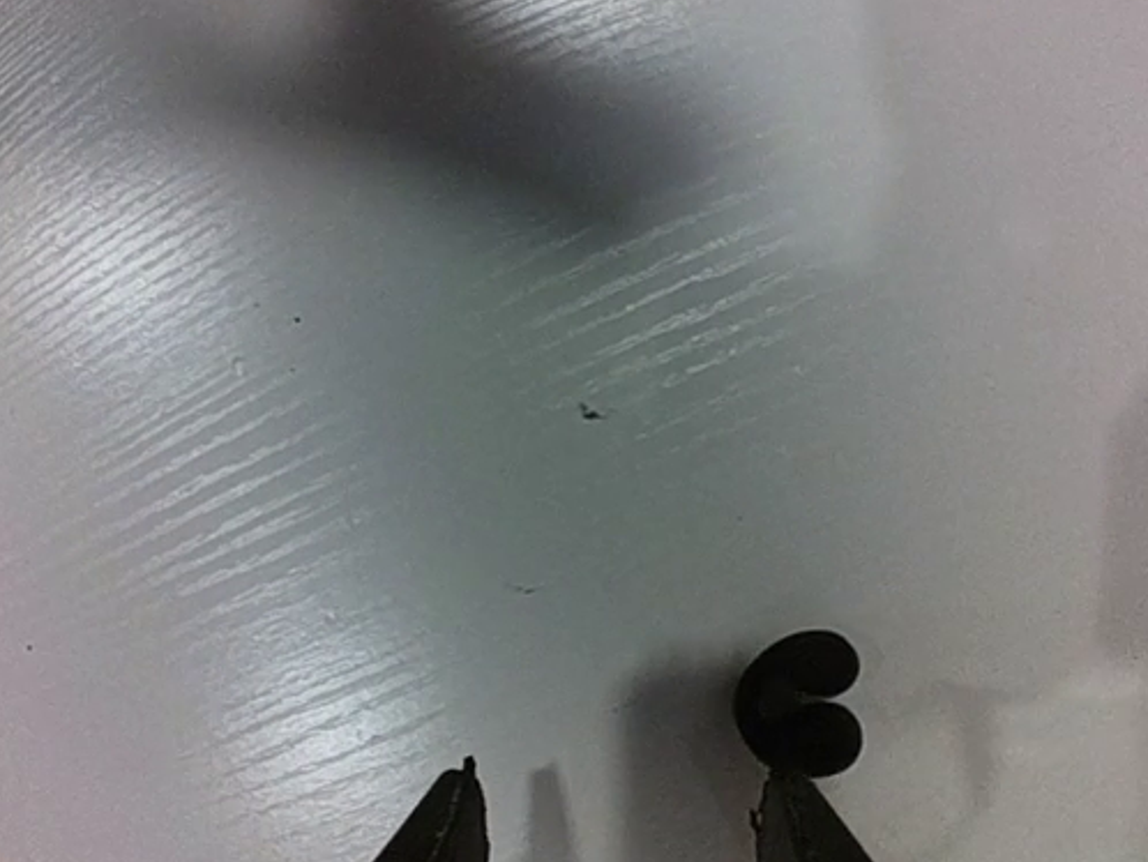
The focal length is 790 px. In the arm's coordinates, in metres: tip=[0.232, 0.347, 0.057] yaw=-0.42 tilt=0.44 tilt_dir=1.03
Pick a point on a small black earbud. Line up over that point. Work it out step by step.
Small black earbud: pixel (801, 734)
Spot straight below the gripper: (616, 694)
Offset right in the picture ≈ 0.033 m
Offset up in the picture ≈ -0.008 m
Picture right, in the arm's axes = (cos(yaw), sin(yaw)) = (cos(-0.42), sin(-0.42)) = (0.913, -0.408)
Picture up, in the arm's axes = (-sin(yaw), cos(yaw)) = (0.408, 0.913)
Move = offset right × picture right + offset up × picture up = 0.033 × (0.913, -0.408) + (-0.008) × (0.408, 0.913) = (0.027, -0.021) m
Goal = tip + move = (0.232, 0.347) + (0.027, -0.021) = (0.259, 0.326) m
Distance to move = √(0.027² + (-0.021)²) = 0.034 m
Lined up to begin with (within 0.02 m)? 0.034 ≥ 0.02, so no
